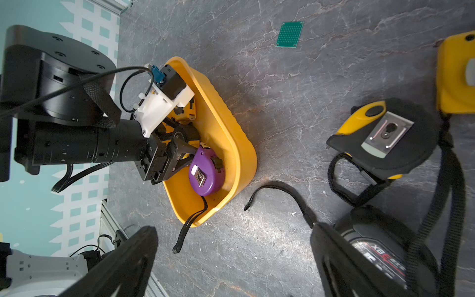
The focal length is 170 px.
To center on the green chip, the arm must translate right.
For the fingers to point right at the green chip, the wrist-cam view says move up.
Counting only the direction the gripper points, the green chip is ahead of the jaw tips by 20.0 centimetres.
